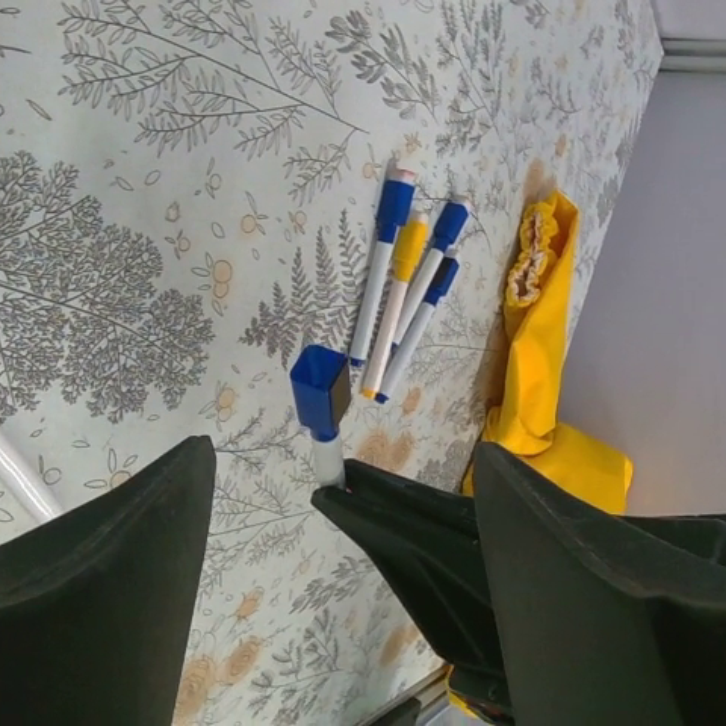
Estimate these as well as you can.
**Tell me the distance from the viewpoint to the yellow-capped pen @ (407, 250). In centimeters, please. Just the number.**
37.7

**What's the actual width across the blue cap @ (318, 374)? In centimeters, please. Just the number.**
1.6

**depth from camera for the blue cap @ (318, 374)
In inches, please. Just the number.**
6.7

